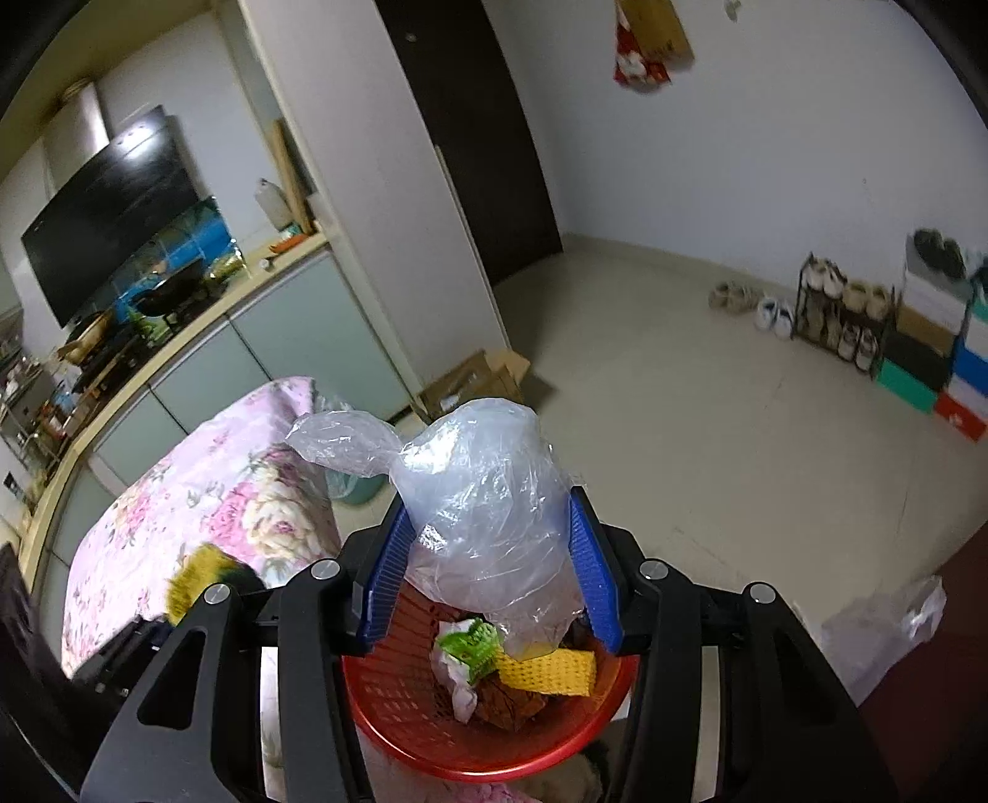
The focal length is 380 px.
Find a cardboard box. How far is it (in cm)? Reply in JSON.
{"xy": [495, 375], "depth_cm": 107.9}
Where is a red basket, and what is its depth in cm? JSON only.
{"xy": [399, 703], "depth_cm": 21.0}
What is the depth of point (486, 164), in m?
1.747
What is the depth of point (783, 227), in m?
1.058
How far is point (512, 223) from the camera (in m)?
2.002
